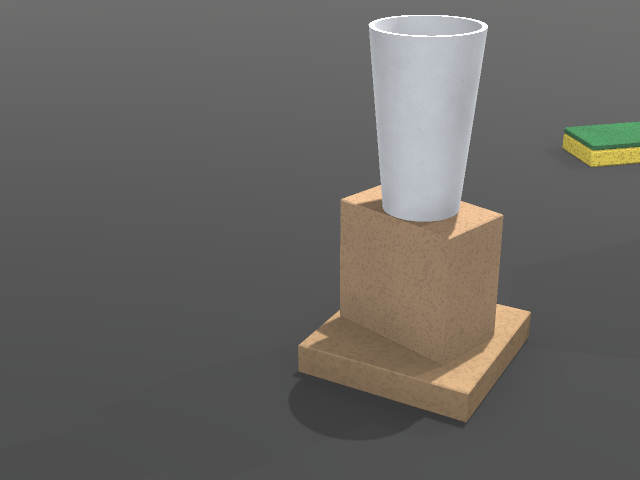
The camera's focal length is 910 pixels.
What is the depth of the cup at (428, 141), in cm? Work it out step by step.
Real size ≈ 12.2 cm
Opposite edges: (428, 15), (428, 221)
Apparent size = 221 - 15 = 206 px
Distance from the camera = focal length × real size / apparent size = 910 × 12.2 / 206 = 53.9 cm
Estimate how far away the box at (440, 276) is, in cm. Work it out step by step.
Real size ≈ 10.0 cm
Opposite edges: (340, 269), (497, 281)
Apparent size = √((497 - 340)² + (281 - 269)²) = 157 px
Distance from the camera = focal length × real size / apparent size = 910 × 10.0 / 157 = 58.0 cm
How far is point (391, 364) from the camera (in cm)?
54.7
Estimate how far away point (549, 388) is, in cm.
55.8
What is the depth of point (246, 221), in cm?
80.7
